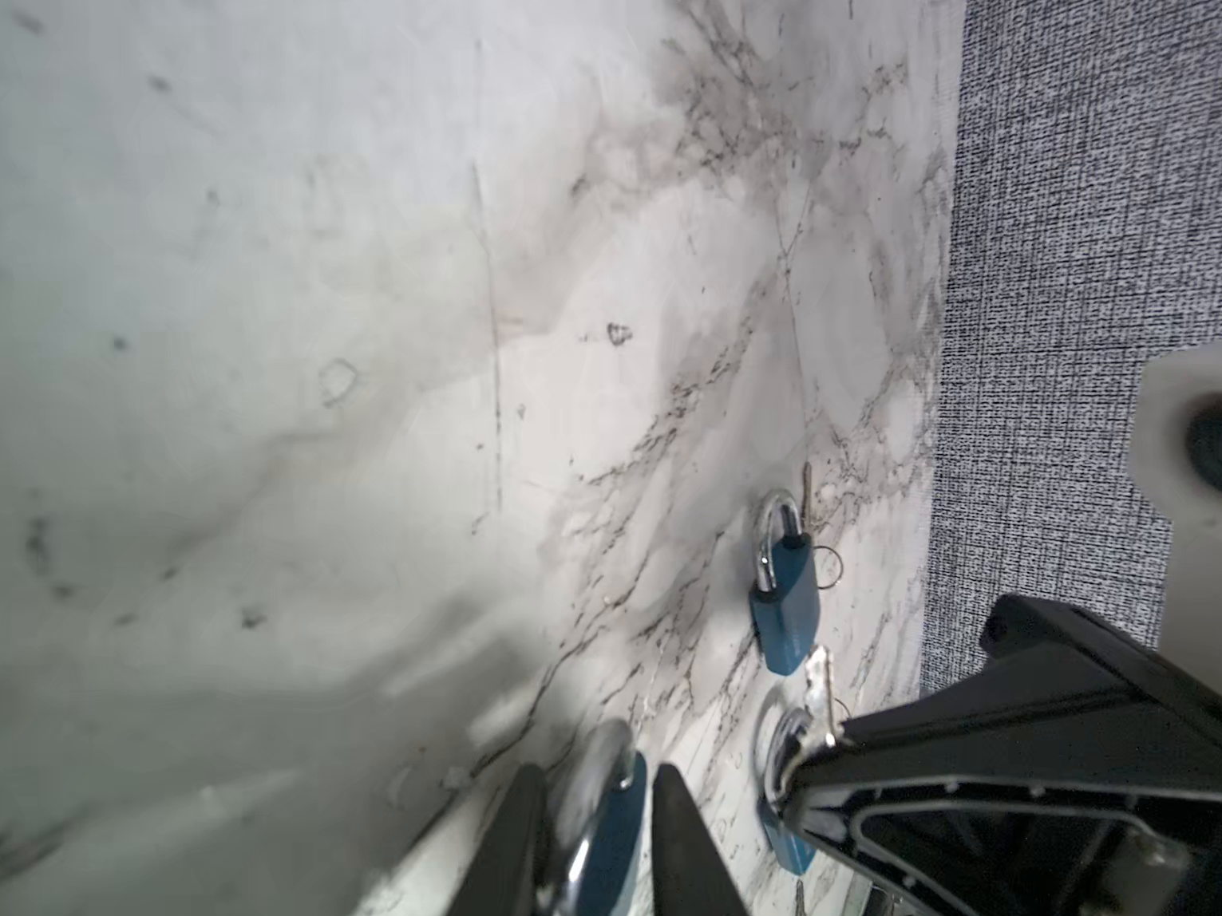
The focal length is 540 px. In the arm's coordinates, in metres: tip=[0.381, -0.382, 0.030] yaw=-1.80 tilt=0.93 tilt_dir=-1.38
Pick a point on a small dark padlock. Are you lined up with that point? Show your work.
Small dark padlock: pixel (784, 596)
Going straight down, the gripper lands at: (512, 756)
Offset right in the image ~ 0.111 m
Offset up in the image ~ 0.005 m
Image right, in the arm's axes = (cos(yaw), sin(yaw)) = (cos(-1.80), sin(-1.80)) = (-0.227, -0.974)
Image up, in the arm's axes = (-sin(yaw), cos(yaw)) = (0.974, -0.227)
Move = offset right * image right + offset up * image up = 0.111 * (-0.227, -0.974) + 0.005 * (0.974, -0.227) = (-0.020, -0.109) m
Target = tip + move = (0.381, -0.382) + (-0.020, -0.109) = (0.361, -0.491) m
Distance to move = sqrt((-0.020)**2 + (-0.109)**2) = 0.111 m
Lined up (within 0.02 m)? 0.111 >= 0.02, so no
